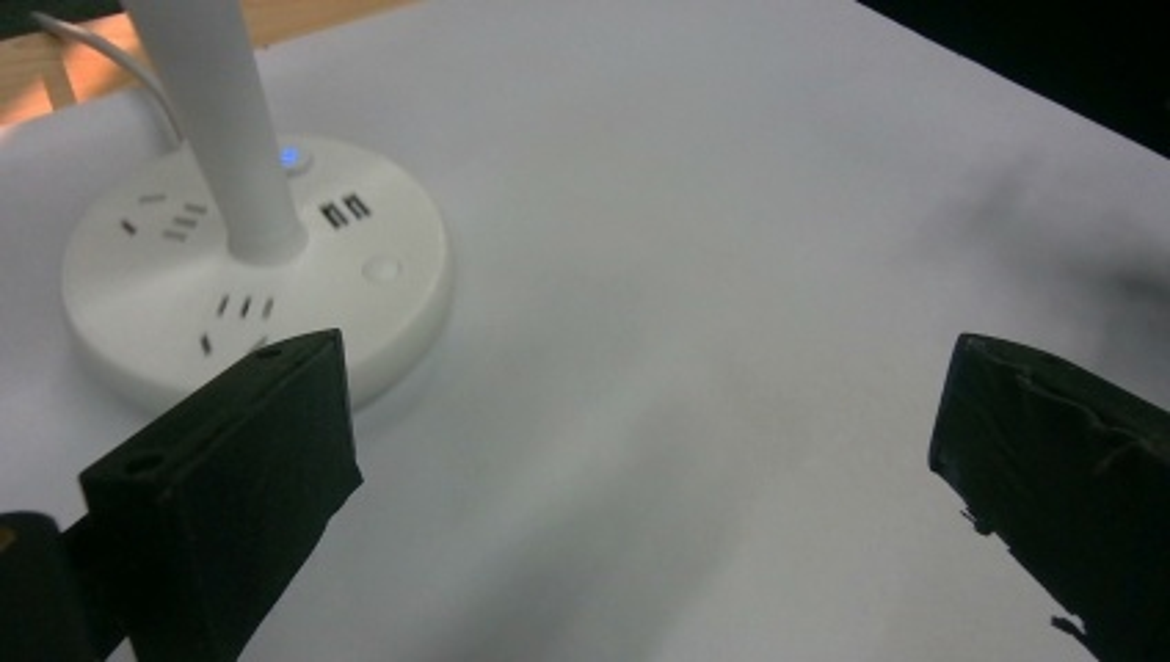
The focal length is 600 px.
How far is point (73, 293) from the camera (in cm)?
17.3
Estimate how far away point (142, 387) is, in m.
0.165
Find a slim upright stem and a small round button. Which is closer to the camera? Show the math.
Slim upright stem: pixel (219, 125), depth ≈ 15.1 cm
Small round button: pixel (382, 271), depth ≈ 19.9 cm
Comparison: 15.1 < 19.9
Closer: slim upright stem
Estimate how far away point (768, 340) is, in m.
0.250
